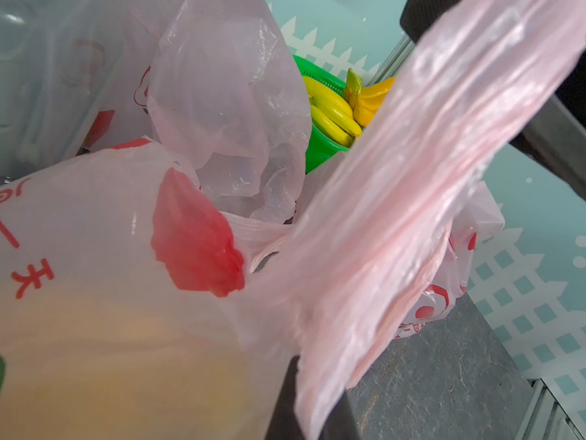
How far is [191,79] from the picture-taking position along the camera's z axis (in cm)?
28.8

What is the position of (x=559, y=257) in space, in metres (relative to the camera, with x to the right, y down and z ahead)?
(0.529, 0.069, 0.619)

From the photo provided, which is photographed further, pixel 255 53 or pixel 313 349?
pixel 255 53

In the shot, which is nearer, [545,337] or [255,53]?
[255,53]

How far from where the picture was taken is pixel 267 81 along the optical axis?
32.0 centimetres

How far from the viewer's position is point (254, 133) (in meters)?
0.293

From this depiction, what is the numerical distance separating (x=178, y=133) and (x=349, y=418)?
26.9 cm

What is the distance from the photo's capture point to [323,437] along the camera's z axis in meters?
0.068

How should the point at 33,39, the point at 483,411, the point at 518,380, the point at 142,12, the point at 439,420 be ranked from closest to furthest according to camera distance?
the point at 33,39
the point at 142,12
the point at 439,420
the point at 483,411
the point at 518,380

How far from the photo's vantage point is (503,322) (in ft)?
2.282

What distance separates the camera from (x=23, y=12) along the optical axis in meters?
0.159

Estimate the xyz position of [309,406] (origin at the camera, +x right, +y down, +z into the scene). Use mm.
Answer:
(4, 37, 71)

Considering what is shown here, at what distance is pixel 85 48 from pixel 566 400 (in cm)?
90.9

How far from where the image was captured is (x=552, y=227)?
24.62 inches

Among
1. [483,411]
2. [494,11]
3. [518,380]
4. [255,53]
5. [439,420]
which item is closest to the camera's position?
[494,11]

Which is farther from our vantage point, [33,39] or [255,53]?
[255,53]

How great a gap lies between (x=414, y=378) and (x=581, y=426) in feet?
1.469

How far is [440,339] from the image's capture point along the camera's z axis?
0.554 meters

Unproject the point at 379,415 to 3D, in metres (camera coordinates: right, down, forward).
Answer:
(0.105, 0.219, 0.394)

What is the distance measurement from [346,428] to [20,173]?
235 mm

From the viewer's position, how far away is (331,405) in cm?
7.3

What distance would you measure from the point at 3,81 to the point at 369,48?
2.499ft

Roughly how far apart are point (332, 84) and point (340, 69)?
7.2 centimetres
